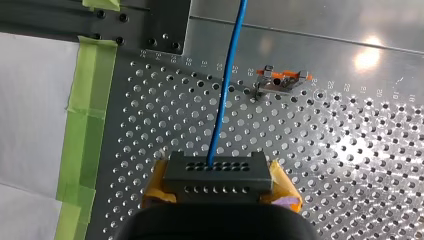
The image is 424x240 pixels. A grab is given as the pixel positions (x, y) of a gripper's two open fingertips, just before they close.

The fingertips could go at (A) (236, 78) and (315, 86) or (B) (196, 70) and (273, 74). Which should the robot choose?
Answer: A

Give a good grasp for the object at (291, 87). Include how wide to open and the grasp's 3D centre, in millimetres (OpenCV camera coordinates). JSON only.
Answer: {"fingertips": [[273, 97], [279, 60]], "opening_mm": 30, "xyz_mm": [52, -41, 246]}

